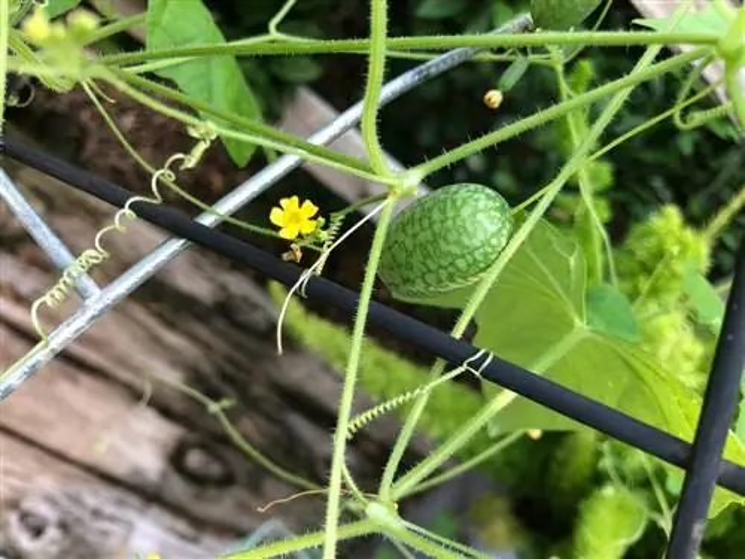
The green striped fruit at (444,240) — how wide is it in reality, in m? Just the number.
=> 0.018
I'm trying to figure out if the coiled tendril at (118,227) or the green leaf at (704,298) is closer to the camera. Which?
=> coiled tendril
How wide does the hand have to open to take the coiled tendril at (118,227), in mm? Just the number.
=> 4
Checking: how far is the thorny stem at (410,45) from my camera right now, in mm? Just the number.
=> 274
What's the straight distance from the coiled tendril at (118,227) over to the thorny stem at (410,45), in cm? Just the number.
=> 6.5
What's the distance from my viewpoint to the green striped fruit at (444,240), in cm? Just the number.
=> 28.6
